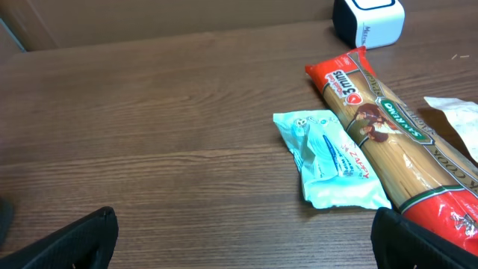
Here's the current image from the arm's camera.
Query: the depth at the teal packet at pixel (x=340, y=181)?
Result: 23 cm
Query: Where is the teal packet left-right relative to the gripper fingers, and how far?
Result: Right by 10 cm
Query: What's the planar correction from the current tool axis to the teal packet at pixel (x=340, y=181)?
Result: Right by 10 cm and down by 7 cm
